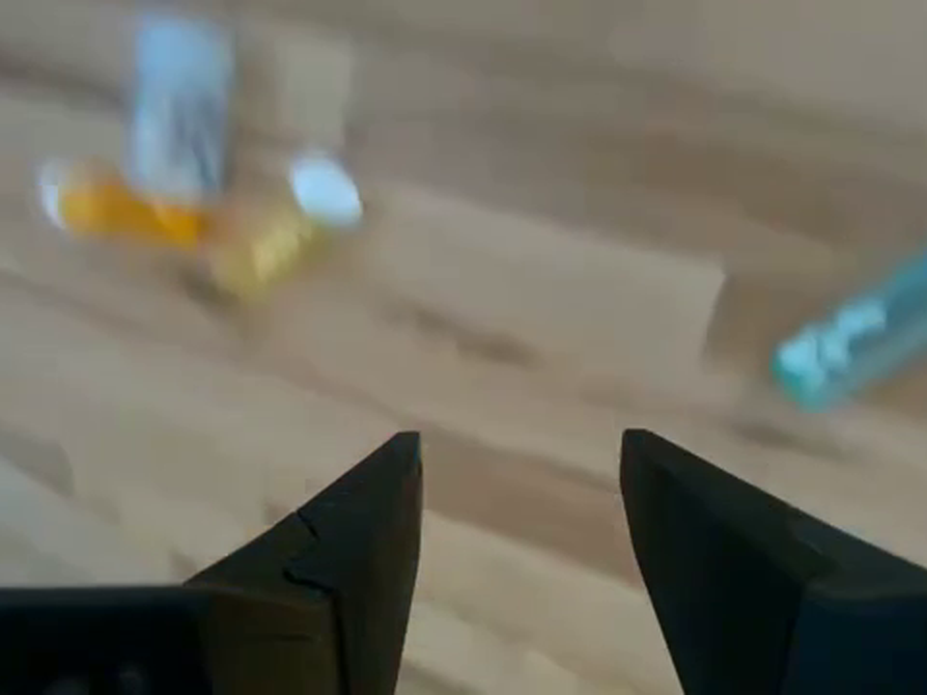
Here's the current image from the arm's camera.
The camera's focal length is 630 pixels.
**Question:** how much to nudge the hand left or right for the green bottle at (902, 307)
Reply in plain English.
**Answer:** Measured left/right from the fingertips, the green bottle at (902, 307) sits 116 mm right.

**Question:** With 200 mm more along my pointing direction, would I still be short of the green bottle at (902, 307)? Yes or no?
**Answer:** no

